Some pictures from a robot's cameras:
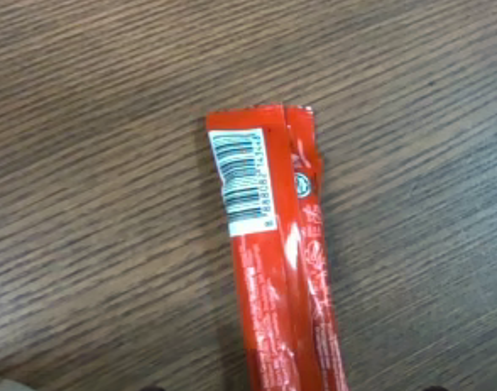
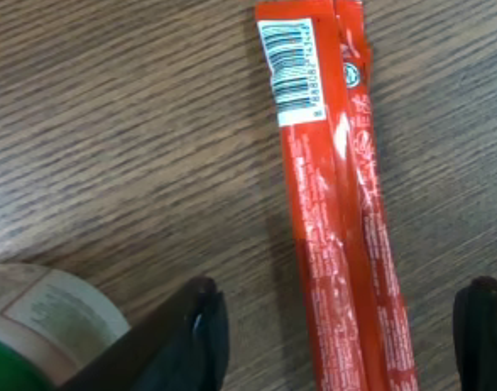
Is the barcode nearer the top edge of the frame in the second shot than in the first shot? Yes.
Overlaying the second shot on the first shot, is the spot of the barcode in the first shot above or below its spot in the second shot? Below.
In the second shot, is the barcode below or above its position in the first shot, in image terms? Above.
